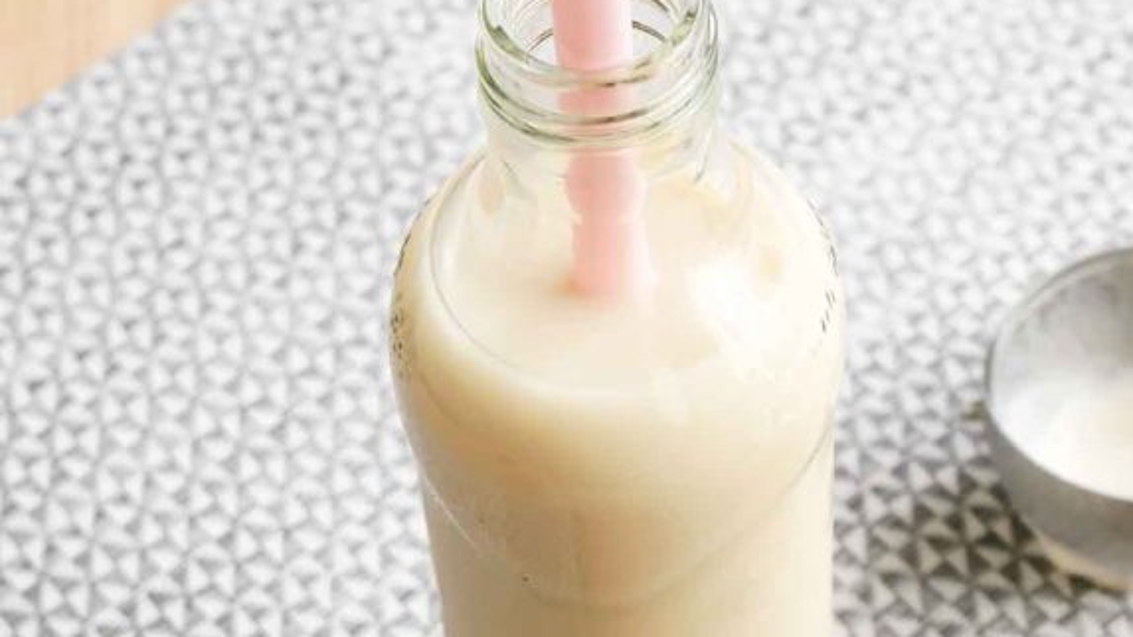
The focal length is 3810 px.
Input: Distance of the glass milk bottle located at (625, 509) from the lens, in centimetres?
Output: about 61.2 centimetres
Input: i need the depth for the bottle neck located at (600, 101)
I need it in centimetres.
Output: about 58.1 centimetres
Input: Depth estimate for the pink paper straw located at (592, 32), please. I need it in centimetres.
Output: about 57.8 centimetres
